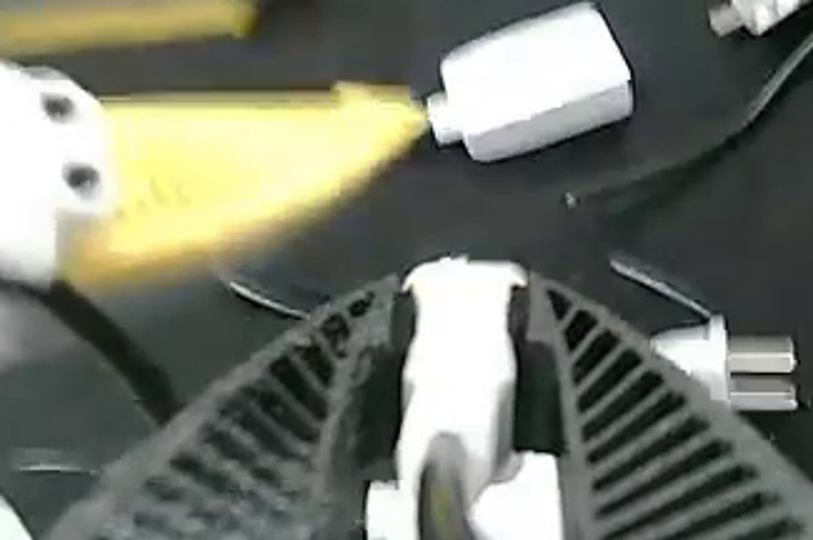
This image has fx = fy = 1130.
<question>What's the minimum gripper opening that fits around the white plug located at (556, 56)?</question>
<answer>approximately 3.6 cm</answer>
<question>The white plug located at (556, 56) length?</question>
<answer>approximately 5.8 cm</answer>
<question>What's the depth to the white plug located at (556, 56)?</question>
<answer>approximately 32.4 cm</answer>
